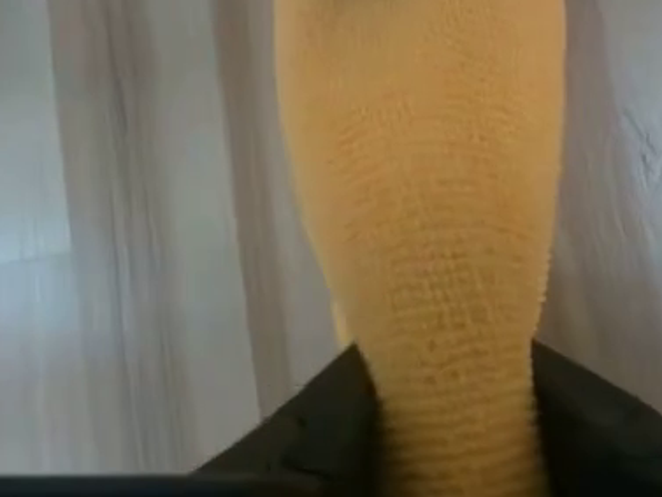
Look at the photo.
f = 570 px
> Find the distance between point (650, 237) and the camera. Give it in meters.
Along the camera's viewing axis, point (650, 237) is 0.103 meters out.
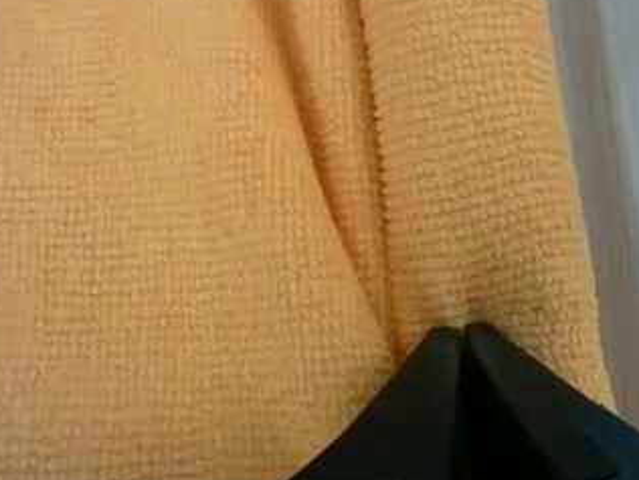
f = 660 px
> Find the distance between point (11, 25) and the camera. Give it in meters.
Along the camera's viewing axis, point (11, 25) is 0.125 meters out.
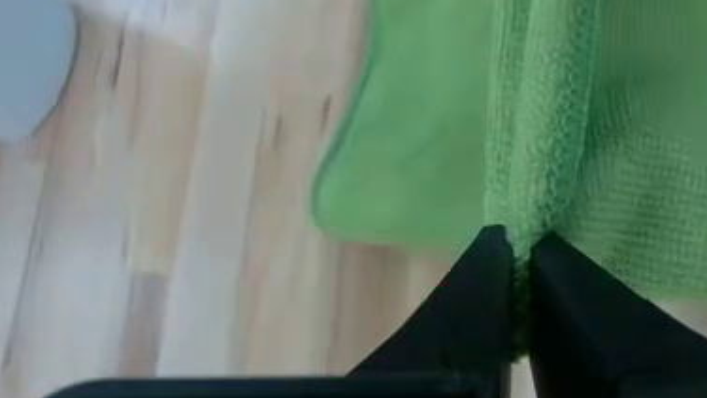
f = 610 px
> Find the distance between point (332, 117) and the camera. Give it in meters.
Along the camera's viewing axis, point (332, 117) is 0.254 meters out.
